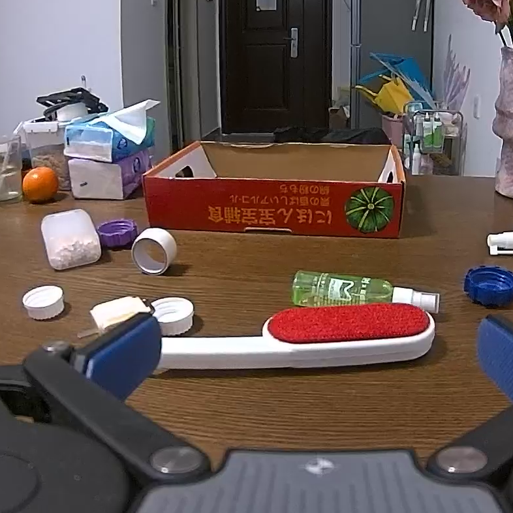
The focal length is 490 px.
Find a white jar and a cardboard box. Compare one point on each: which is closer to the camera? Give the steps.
White jar: at (71, 239), depth ≈ 49.1 cm
Cardboard box: at (307, 189), depth ≈ 56.9 cm
Comparison: 49.1 < 56.9
Closer: white jar
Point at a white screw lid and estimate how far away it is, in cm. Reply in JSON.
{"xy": [42, 301], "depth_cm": 39.1}
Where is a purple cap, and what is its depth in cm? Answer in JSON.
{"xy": [115, 233], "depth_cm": 53.8}
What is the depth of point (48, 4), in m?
2.603
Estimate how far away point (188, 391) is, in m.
0.316
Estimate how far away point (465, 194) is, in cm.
75.3
